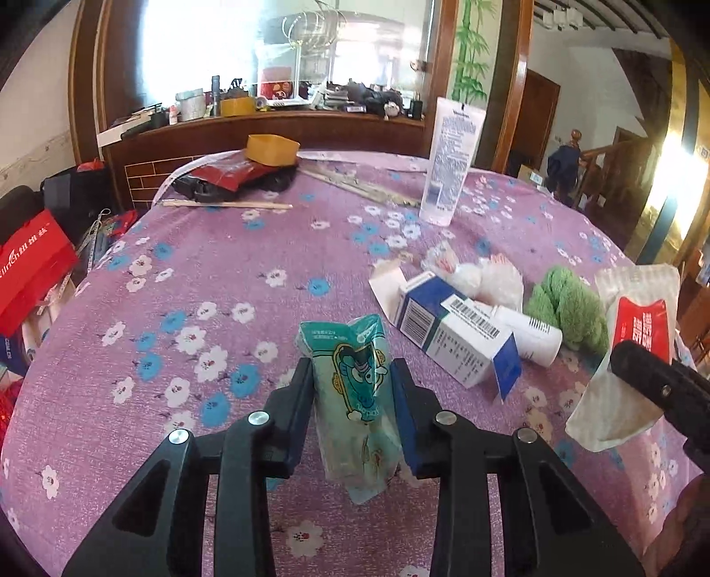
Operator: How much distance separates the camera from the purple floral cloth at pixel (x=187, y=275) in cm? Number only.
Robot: 21.4
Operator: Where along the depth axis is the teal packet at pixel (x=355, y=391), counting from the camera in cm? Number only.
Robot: 11.1
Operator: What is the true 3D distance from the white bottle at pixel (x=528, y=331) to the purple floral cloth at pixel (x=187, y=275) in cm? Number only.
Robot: 28.2
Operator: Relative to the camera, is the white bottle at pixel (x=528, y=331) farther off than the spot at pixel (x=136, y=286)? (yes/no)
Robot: No
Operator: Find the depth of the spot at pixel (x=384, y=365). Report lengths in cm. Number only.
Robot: 11.8
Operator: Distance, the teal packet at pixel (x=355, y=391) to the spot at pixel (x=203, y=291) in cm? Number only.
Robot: 16.0
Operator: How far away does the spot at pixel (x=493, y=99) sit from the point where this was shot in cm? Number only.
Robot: 66.2
